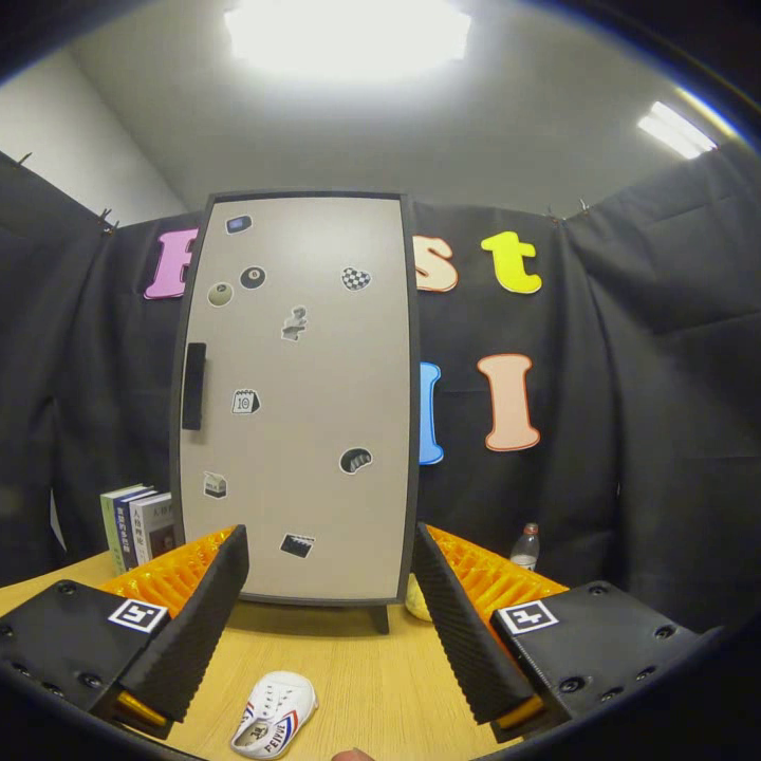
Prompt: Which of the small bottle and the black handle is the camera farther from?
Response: The small bottle.

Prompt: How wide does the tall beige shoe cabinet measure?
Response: 14.5 in.

